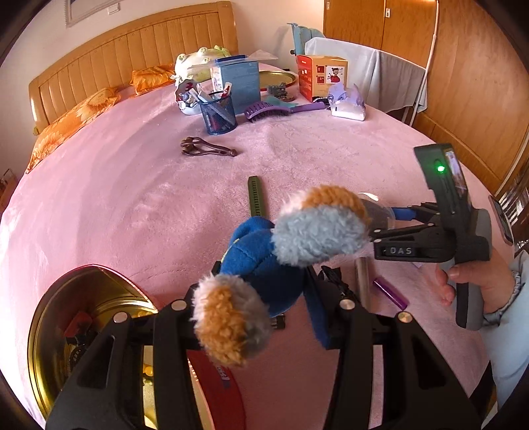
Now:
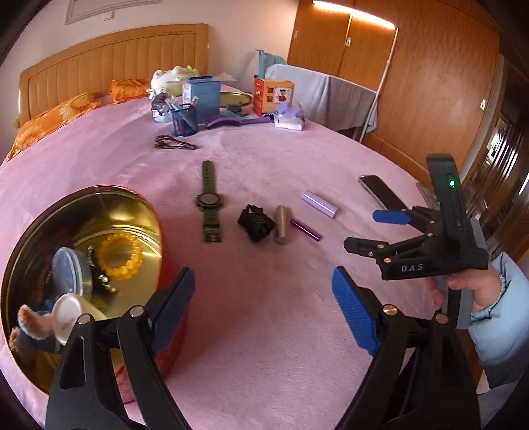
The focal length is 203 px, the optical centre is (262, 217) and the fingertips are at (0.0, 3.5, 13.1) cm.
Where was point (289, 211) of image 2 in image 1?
[372, 265]
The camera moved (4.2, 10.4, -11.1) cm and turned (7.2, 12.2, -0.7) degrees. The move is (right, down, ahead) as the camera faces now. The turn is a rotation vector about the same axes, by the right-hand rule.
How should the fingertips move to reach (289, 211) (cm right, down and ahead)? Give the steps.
Match in image 1: (372, 265)
Lens distortion: significant, but it mostly cancels in the depth
Without the rotation = (372, 265) rotated by (-7.2, -12.2, 0.7) degrees = (323, 289)
Parallax in y = 289 - 211 = 78 px
Pixels from centre = 289 - 217 = 72 px
Depth = (focal length * move down - pixels from centre * move ahead) / parallax = (203 * 10.4 - 72 * (-11.1)) / 78 = (2111.2 - (-799.2)) / 78 = 2910.4 / 78 = 37.3 cm
Right of the camera = (x - centre x) * depth / focal length = (289 - 262) * 37.3 / 203 = 5.0 cm
Down from the camera = (y - centre y) * depth / focal length = (211 - 217) * 37.3 / 203 = -1.1 cm
From the fingertips = (right, down, depth) - fingertips = (5.0, -1.1, 37.3) - (0.0, 3.5, 13.1) = (5.0, -4.6, 24.2) cm
Between the fingers? no
